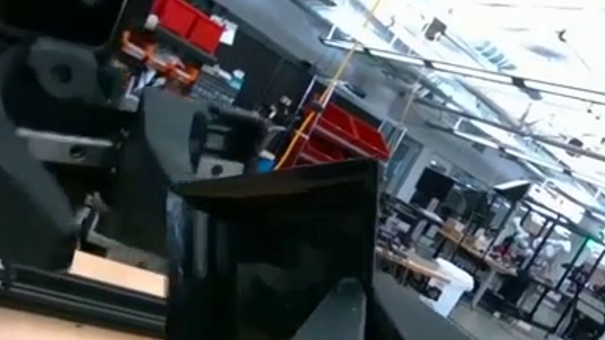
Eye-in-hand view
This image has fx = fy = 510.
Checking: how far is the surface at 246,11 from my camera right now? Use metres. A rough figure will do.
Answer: That's 4.5 m.
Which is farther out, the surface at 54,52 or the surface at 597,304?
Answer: The surface at 597,304 lies farther out.
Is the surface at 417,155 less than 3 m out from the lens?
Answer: no
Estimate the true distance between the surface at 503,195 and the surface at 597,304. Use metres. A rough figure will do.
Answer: I get 1.4 m.
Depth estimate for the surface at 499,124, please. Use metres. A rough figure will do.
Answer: The camera is 5.4 m from the surface at 499,124.
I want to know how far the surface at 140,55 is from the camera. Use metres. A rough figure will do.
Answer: Roughly 1.9 m from the viewpoint.
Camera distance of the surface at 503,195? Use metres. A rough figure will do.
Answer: Close to 5.3 m.
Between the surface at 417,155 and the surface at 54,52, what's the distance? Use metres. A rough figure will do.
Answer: Around 5.2 m.
